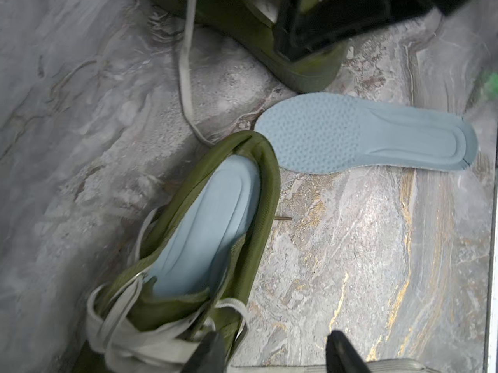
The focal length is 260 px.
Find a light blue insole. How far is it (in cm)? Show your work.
Location: (328, 133)
Endpoints: (365, 99), (366, 164)
Size in pixels = sqrt((366 - 365)^2 + (164 - 99)^2) = 65 px
Physical size: about 6.9 cm
Distance = focal length * physical size / size in pixels = 260 * 6.9 / 65 = 27.6 cm
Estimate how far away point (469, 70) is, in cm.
32.2
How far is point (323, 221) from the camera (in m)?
0.27
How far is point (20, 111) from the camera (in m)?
0.24
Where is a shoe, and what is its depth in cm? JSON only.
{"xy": [227, 10], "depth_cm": 23.1}
